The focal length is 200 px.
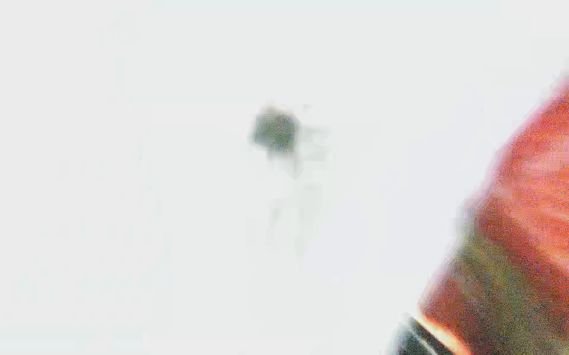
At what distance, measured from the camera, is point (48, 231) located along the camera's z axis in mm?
123

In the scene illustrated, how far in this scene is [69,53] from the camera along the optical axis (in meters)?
0.11

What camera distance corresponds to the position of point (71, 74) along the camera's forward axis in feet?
0.36

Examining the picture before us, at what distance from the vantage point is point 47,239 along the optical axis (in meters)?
0.12

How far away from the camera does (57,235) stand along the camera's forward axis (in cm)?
12.3

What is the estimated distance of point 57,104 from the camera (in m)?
0.11

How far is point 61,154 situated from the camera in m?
0.12
